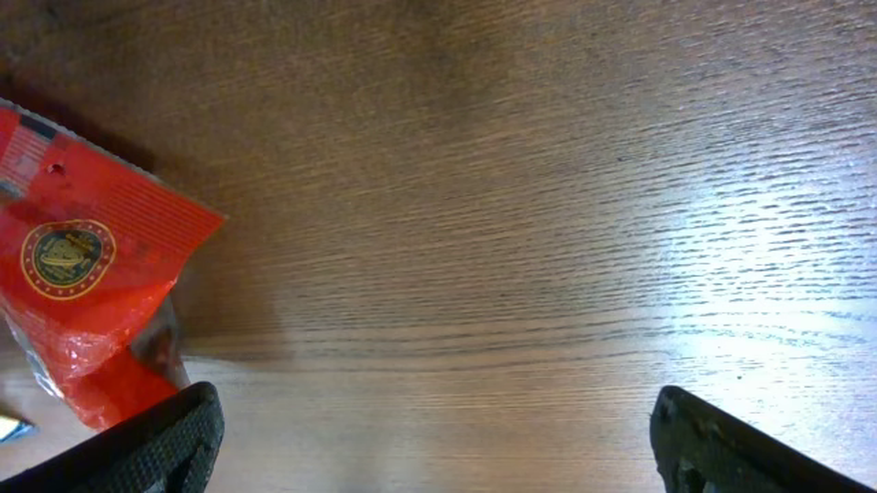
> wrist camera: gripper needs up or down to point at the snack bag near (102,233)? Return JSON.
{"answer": "up"}
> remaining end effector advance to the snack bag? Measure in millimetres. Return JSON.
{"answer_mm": 67}
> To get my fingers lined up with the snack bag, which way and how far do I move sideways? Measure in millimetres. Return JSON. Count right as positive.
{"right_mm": -115}
